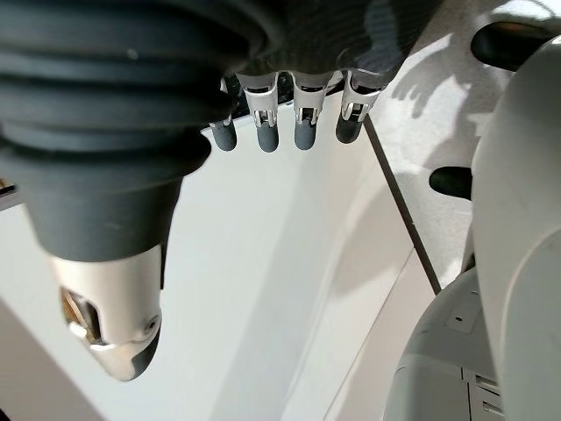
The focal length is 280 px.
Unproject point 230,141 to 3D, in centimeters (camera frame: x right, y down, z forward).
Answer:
(-2.6, -5.9, 19.9)

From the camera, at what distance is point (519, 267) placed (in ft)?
0.353

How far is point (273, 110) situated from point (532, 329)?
0.160m

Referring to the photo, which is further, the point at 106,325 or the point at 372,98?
the point at 372,98

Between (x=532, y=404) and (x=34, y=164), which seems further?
(x=532, y=404)

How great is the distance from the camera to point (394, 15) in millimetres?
67

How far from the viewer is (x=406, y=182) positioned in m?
0.854

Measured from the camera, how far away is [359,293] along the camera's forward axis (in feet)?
1.986

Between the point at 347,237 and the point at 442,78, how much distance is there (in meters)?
0.433

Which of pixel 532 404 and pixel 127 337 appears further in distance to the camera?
pixel 532 404

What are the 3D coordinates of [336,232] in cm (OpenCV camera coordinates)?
(14.7, 1.9, 58.9)

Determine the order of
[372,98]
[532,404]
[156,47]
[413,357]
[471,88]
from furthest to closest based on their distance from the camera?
[471,88], [413,357], [372,98], [532,404], [156,47]

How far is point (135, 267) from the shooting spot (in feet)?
0.216

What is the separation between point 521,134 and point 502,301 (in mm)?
80

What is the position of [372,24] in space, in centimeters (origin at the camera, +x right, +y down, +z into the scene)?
(2.6, -4.9, 6.8)

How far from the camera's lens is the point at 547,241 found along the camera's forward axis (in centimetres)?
10.1

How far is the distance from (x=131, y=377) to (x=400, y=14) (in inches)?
4.89

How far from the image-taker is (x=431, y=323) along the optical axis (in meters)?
0.285

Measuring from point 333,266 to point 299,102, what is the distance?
1.495 ft

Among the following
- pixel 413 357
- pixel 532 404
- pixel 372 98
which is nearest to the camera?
pixel 532 404

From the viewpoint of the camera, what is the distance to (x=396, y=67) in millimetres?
89

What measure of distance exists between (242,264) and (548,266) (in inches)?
14.28

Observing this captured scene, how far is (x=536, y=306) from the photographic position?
0.101 m
